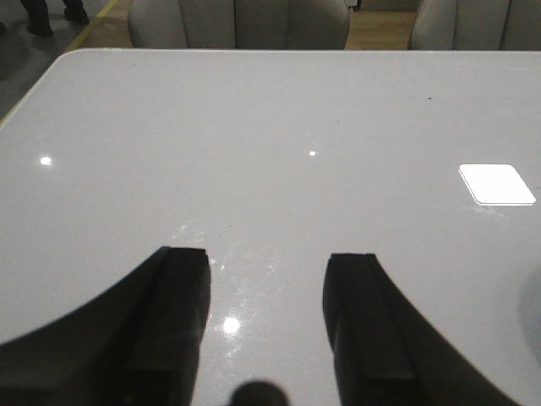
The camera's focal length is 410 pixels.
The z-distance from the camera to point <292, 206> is 18 inches.
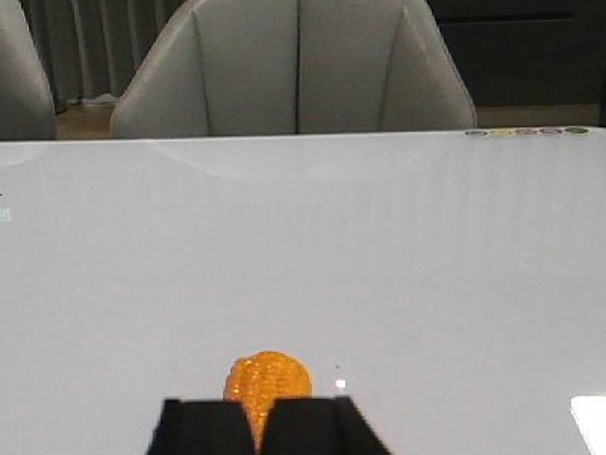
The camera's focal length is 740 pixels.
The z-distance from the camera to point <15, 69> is 42 inches.
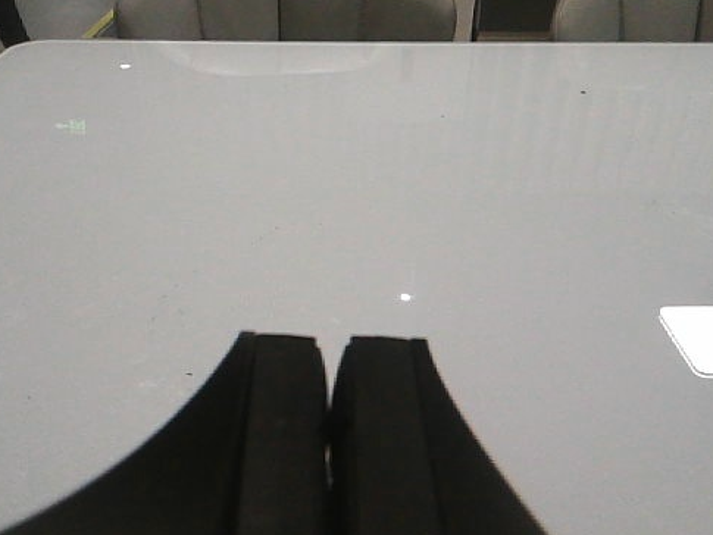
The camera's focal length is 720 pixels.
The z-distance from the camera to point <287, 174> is 22 inches.
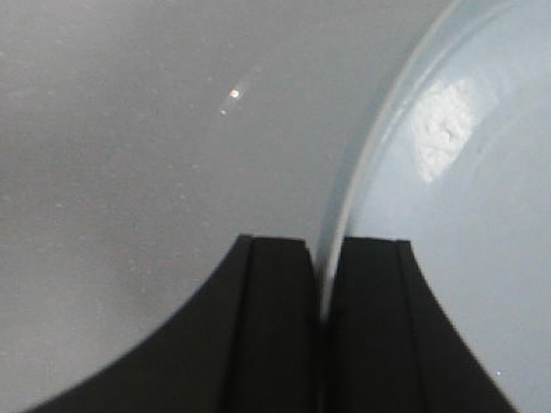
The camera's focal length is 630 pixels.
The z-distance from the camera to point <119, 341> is 7 inches.
